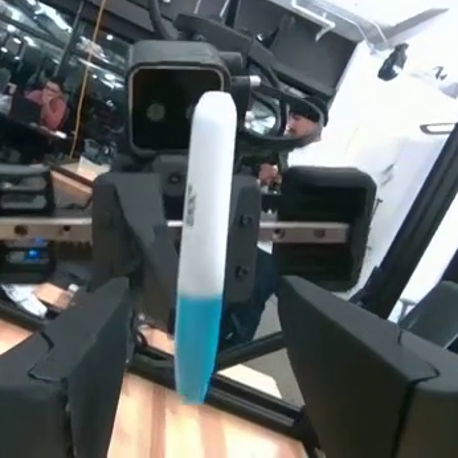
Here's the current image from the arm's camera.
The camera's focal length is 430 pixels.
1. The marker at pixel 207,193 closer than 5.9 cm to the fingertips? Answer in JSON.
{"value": true}
